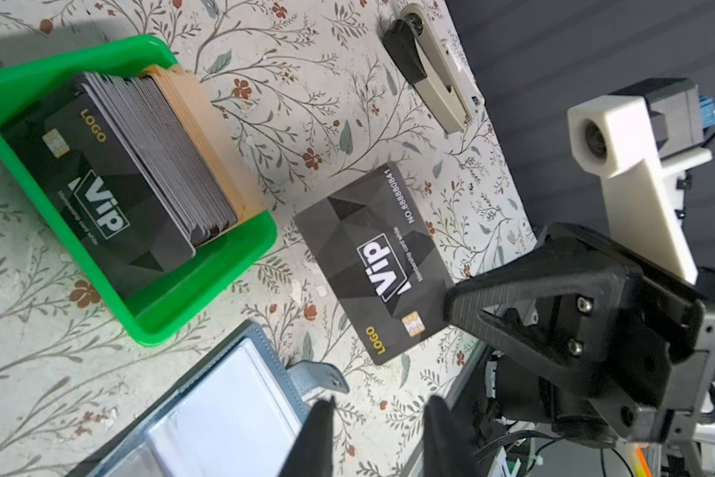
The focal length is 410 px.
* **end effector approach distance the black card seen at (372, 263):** 99 millimeters
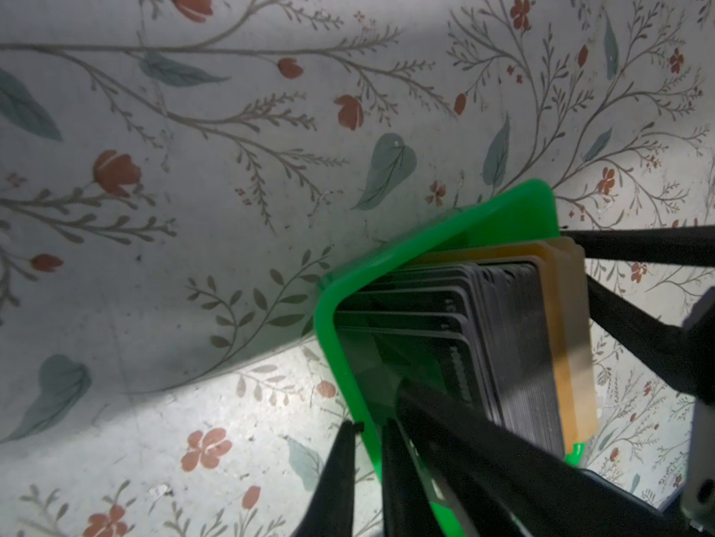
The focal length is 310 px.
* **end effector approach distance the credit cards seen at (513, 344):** 17 millimeters
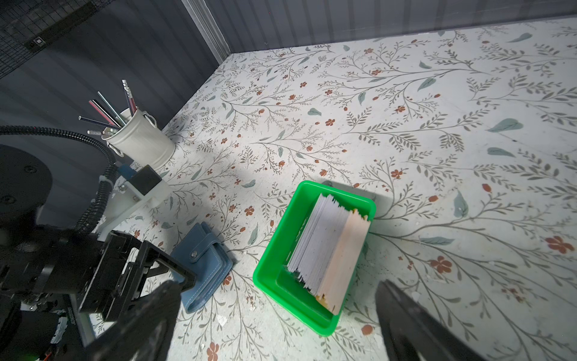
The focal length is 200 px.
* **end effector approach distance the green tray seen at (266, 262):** 102 millimeters
